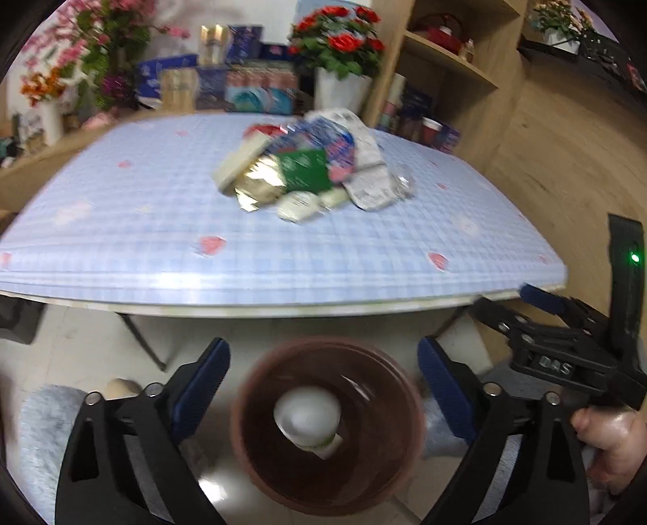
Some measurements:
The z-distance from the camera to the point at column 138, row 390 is 44.6 cm.
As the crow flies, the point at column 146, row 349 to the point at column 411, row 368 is 74.3 cm.
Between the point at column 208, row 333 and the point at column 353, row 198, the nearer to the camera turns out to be the point at column 353, row 198.
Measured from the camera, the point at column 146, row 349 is 44.5 cm away.
